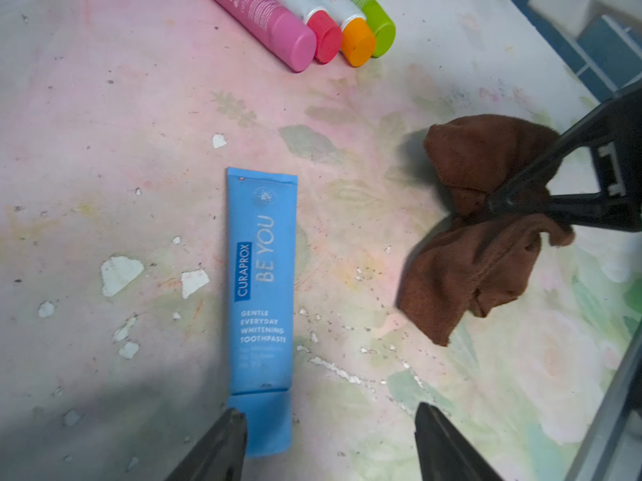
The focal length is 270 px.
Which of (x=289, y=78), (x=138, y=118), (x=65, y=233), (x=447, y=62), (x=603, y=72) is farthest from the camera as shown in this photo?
(x=603, y=72)

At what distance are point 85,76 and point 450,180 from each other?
0.25 metres

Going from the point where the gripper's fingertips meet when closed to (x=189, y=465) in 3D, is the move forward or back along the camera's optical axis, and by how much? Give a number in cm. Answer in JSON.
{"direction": "back", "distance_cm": 2.7}

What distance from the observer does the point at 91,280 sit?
13.6 centimetres

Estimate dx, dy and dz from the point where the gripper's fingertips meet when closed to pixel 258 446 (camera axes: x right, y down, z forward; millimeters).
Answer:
(-33, 35, 29)

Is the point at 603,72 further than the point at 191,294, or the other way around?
the point at 603,72

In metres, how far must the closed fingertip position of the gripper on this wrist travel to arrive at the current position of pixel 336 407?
0.06

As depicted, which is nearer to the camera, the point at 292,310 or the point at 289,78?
the point at 292,310

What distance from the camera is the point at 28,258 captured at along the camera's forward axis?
0.13 m

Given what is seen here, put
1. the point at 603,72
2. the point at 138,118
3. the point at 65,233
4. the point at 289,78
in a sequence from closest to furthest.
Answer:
1. the point at 65,233
2. the point at 138,118
3. the point at 289,78
4. the point at 603,72

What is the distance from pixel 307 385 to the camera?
14.3 centimetres

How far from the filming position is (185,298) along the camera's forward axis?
144 mm

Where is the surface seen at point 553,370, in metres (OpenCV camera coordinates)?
(0.174, 0.092, 0.190)

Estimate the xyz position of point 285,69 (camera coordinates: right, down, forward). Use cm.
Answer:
(-2.9, -13.0, 22.7)

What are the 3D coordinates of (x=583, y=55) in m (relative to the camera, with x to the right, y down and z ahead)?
(0.422, -0.278, 0.426)

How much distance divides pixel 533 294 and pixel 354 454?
18.6cm

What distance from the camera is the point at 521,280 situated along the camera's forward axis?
16.7 cm

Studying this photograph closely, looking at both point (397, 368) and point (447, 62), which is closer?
point (397, 368)

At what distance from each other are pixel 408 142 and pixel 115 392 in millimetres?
249

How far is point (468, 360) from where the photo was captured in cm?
17.4

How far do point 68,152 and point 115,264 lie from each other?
6.9 cm

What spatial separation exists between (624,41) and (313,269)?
58.9 centimetres

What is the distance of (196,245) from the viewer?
0.15 meters

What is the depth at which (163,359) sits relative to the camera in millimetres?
131

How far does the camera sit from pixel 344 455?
135 millimetres

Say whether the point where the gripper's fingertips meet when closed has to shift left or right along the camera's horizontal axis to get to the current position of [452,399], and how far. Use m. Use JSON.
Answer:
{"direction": "right", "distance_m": 0.078}

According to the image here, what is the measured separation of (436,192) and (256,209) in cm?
15.1
